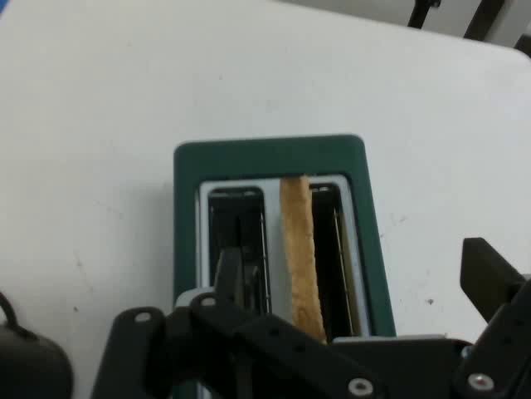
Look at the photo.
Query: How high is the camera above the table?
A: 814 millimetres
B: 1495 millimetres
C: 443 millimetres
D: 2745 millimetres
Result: C
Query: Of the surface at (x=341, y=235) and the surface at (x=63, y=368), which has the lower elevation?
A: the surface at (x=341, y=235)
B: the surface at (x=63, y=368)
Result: B
